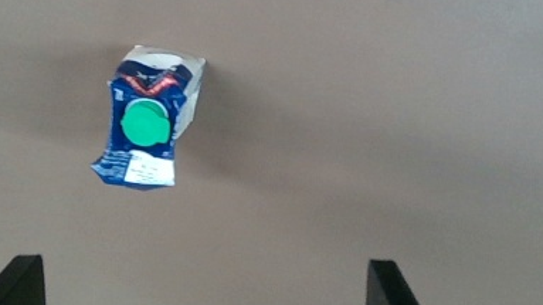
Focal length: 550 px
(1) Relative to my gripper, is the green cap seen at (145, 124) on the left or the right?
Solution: left
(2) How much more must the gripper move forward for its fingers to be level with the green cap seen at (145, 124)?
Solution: roughly 0.238 m
